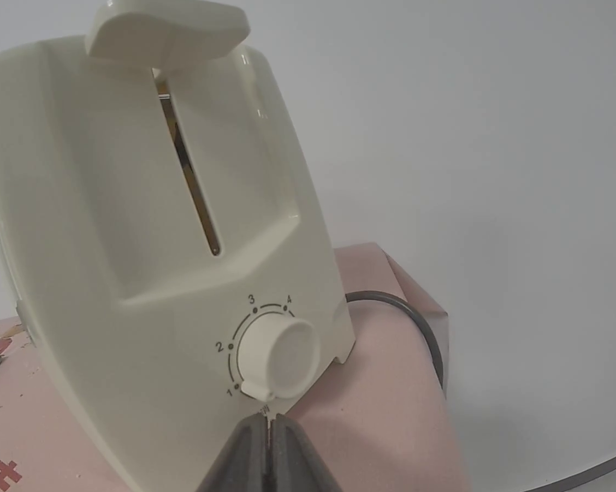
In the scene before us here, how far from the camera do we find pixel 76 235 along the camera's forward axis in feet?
0.186

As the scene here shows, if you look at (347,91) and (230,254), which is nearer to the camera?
(230,254)

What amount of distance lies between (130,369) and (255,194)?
0.235ft

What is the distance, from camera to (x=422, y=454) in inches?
3.00

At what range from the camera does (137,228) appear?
70 millimetres

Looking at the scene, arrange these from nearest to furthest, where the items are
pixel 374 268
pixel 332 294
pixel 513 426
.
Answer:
pixel 332 294
pixel 374 268
pixel 513 426

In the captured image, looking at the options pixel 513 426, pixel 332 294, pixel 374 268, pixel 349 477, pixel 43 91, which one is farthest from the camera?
pixel 513 426

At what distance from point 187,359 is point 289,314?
4.2 cm

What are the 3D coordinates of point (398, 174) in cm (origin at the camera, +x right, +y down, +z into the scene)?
(10.3, -8.2, 31.7)

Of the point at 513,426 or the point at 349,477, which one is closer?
the point at 349,477

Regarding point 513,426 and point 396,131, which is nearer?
point 396,131

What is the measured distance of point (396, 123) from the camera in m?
0.299

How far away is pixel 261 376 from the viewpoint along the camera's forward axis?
80 mm

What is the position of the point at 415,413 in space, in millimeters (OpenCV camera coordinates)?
(43, 63, 95)

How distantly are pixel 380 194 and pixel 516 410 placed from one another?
435mm

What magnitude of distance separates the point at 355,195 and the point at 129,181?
285 millimetres

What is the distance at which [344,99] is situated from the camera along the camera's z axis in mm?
298

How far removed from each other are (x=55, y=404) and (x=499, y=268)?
18.43 inches

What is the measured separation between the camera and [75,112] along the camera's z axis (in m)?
0.057

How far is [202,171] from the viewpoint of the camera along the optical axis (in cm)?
8.8

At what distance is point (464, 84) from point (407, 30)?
8.5cm

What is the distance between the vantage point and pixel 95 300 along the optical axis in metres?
0.058

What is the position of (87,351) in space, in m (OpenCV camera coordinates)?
(-0.055, 0.026, 0.054)
